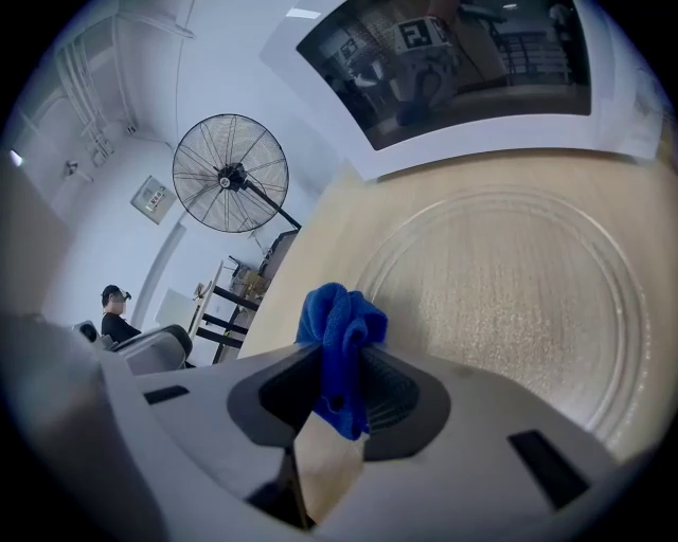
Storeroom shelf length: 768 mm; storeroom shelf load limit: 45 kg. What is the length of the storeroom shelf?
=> The storeroom shelf is 768 mm long.
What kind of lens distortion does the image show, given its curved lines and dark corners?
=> Fisheye distortion
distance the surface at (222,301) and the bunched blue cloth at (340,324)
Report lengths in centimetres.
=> 292
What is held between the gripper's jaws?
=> A blue cloth
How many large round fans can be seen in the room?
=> One
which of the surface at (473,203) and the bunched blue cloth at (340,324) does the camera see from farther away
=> surface at (473,203)
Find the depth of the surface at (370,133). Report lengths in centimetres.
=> 17
